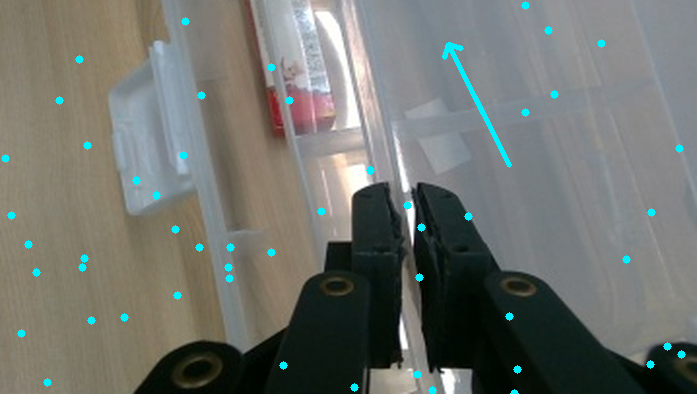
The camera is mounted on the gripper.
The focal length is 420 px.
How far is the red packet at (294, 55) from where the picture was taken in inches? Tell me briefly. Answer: 10.4 in from the camera.
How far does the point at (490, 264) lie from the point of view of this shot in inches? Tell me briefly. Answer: About 3.1 in.
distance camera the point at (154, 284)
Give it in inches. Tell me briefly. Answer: Roughly 10.0 in.
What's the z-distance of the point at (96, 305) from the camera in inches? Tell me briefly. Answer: Estimated at 9.7 in.
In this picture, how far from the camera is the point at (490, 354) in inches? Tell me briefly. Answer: Looks like 2.8 in.
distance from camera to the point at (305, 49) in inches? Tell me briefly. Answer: Estimated at 10.5 in.
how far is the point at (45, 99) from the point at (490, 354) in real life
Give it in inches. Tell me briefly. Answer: That's roughly 11.7 in.
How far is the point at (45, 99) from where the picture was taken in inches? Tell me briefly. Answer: The camera is 10.4 in from the point at (45, 99).
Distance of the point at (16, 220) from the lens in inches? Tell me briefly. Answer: Maybe 9.7 in.
